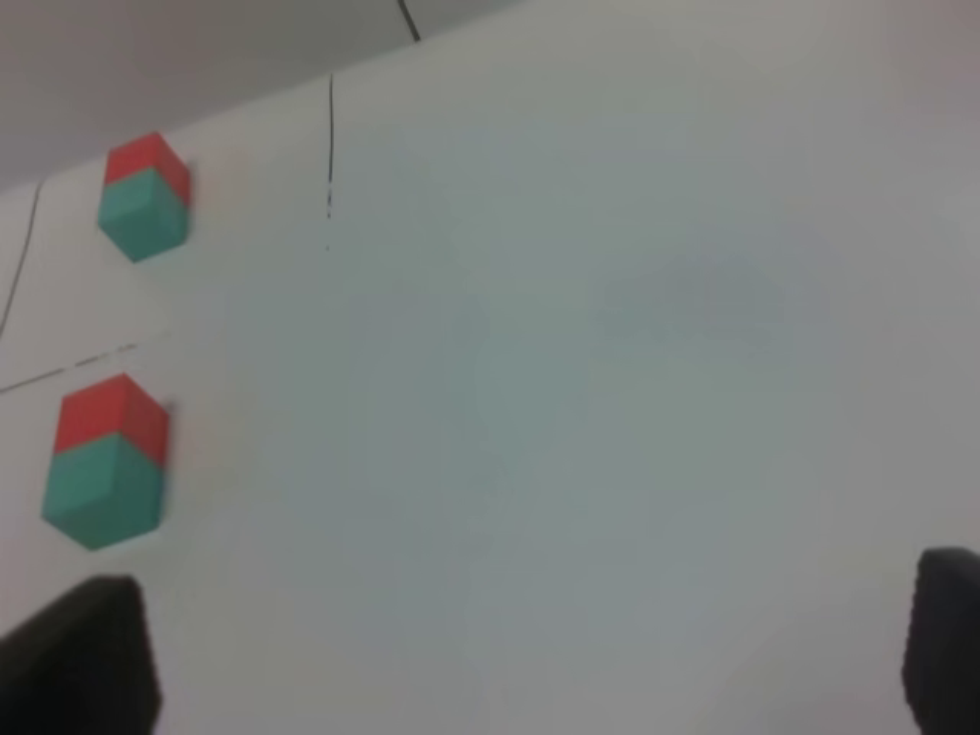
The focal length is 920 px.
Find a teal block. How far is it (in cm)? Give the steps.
Pixel: (103, 496)
Edges: (42, 512), (161, 472)
Apparent size = √((161 − 42)² + (512 − 472)²) = 126 px
Real size ≈ 6.3 cm
Depth = focal length × real size ÷ apparent size = 920 × 6.3 ÷ 126 = 46.0 cm
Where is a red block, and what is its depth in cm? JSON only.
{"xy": [111, 406], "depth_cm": 48.4}
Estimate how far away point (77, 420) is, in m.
0.485
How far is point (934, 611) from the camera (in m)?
0.112
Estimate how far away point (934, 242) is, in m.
0.472
